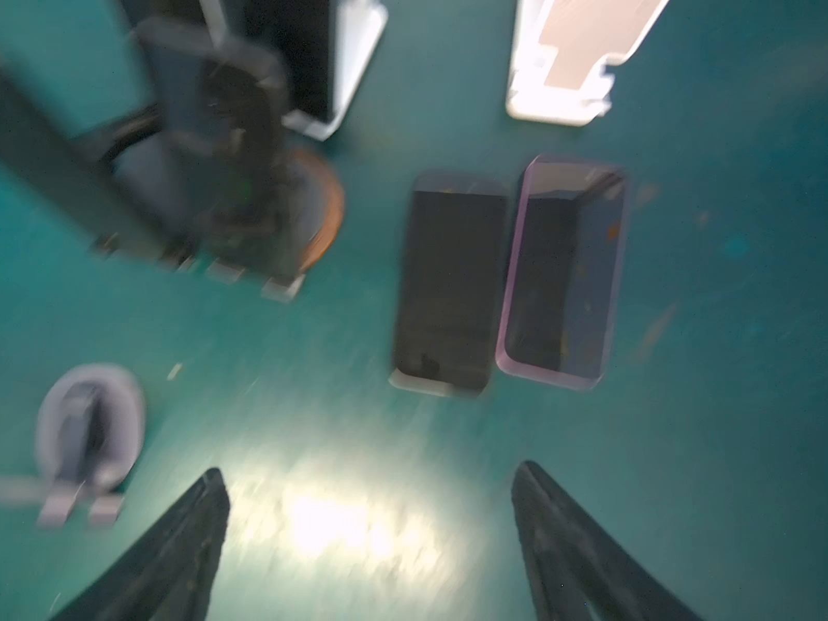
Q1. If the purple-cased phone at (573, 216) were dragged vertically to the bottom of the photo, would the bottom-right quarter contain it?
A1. Yes

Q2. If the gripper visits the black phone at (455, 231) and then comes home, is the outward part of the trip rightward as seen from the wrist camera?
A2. Yes

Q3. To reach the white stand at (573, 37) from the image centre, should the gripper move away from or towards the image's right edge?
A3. Towards

